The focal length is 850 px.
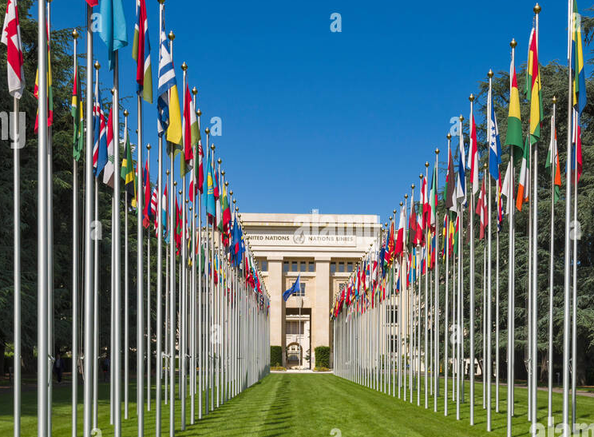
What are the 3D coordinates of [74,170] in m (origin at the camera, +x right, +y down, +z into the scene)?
(-5.23, -1.11, 20.49)

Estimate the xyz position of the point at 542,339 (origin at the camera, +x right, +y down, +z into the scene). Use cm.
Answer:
(1341, 662, 4574)

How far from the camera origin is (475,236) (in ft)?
182

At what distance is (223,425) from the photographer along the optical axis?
2353cm

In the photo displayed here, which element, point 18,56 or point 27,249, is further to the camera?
point 27,249

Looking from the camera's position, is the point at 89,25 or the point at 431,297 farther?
the point at 431,297

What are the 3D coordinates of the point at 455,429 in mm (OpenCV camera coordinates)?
(4414, 5871, 23311)

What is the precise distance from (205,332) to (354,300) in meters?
28.8

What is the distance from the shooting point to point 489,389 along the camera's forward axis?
2323cm

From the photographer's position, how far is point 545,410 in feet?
97.7

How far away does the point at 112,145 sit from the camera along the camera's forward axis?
21.5 metres

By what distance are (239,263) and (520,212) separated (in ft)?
62.7

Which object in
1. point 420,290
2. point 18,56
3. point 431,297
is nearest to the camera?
point 18,56

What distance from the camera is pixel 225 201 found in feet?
103

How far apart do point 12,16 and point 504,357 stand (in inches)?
1842

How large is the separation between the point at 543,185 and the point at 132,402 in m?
23.6

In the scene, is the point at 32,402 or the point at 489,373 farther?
the point at 32,402

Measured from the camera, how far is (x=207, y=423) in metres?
24.2

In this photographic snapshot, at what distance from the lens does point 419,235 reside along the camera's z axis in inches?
1299

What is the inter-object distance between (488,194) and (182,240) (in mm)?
8814

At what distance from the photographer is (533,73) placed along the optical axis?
1884 cm

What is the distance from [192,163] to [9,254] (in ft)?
56.1

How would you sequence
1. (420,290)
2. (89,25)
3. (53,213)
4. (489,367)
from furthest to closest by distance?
(53,213), (420,290), (489,367), (89,25)
